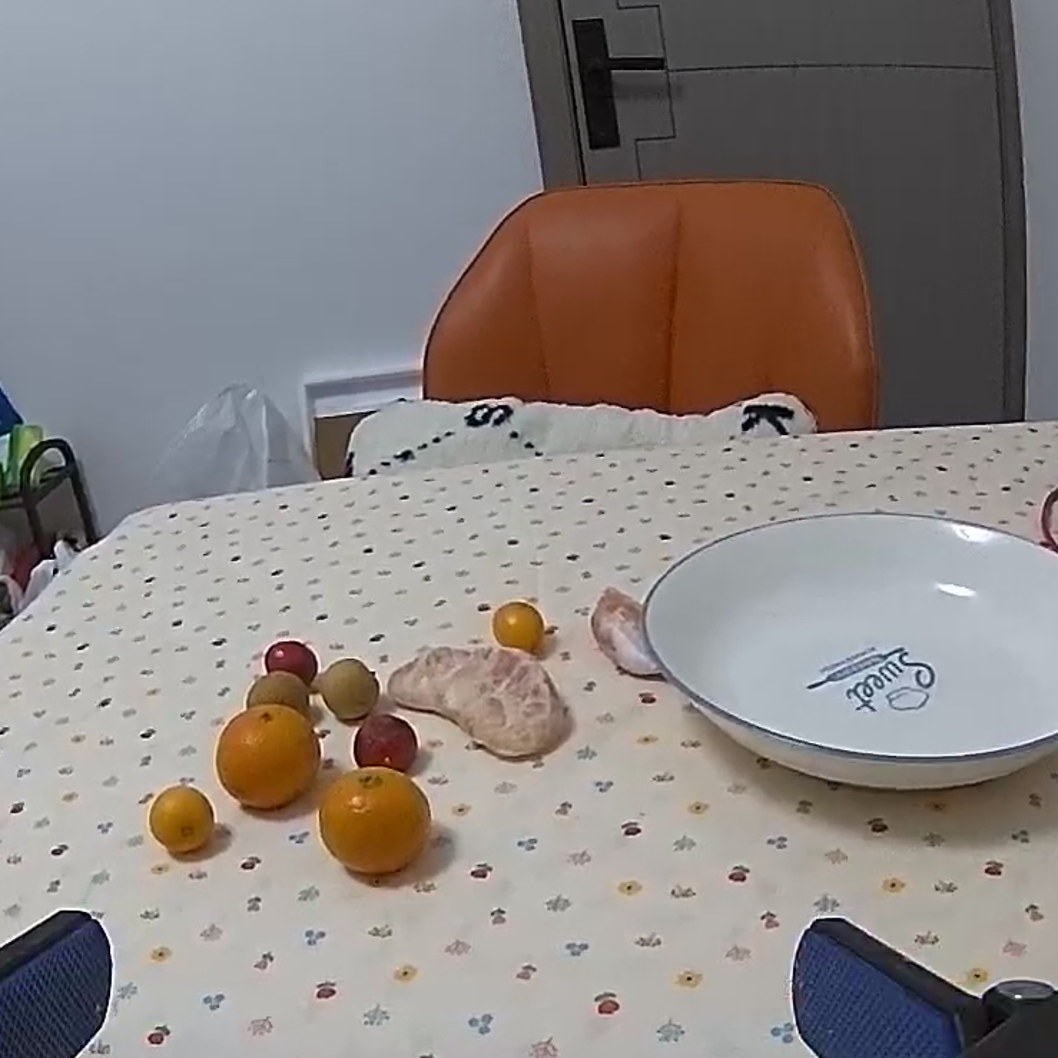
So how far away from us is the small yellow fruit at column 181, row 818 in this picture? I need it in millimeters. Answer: 396
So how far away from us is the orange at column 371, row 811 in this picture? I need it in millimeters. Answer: 365
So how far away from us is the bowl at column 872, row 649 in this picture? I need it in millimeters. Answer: 447
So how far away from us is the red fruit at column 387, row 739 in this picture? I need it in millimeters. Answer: 425
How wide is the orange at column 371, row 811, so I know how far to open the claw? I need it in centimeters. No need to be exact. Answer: 4
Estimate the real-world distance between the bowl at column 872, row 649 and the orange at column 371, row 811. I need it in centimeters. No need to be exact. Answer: 24
